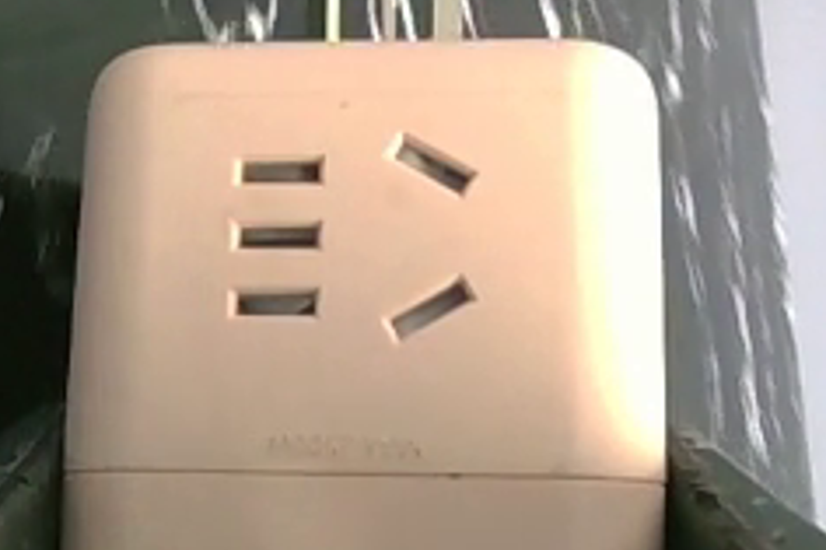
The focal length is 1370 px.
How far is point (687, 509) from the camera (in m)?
0.12
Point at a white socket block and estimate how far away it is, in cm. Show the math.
Location: (369, 422)
Edges: (75, 345), (663, 345)
Size in pixels = 663 - 75 = 588 px
Real size ≈ 5.5 cm
Distance from the camera = focal length * real size / size in pixels = 1370 * 5.5 / 588 = 12.8 cm
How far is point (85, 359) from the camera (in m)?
0.13
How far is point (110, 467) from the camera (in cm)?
12.4
